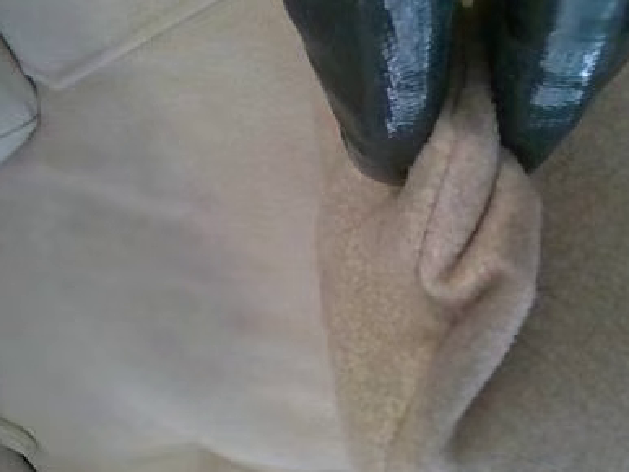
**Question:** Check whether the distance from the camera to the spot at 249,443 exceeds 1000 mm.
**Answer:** no

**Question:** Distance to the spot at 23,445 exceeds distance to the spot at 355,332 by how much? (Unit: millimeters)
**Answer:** 559 mm

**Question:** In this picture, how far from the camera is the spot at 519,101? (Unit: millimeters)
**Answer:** 68 mm

